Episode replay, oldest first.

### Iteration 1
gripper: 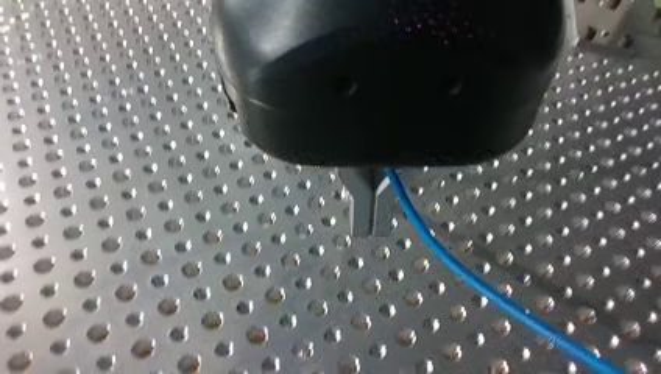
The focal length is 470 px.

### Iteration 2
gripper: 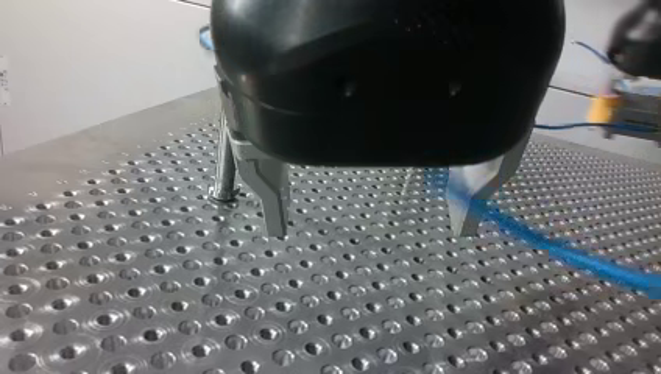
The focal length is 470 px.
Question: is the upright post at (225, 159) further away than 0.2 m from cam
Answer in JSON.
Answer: {"value": true}

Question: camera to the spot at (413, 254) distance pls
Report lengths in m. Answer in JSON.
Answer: {"value_m": 0.288}

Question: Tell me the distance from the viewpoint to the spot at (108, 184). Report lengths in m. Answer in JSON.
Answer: {"value_m": 0.288}

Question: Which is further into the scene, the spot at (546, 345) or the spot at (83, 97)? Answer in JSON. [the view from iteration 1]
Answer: {"value": "spot at (83, 97)"}

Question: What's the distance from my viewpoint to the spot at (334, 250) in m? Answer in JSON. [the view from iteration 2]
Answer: {"value_m": 0.273}

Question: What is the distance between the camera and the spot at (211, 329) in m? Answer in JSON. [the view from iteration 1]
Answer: {"value_m": 0.198}

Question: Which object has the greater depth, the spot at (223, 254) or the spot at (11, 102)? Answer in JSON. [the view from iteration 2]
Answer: {"value": "spot at (11, 102)"}

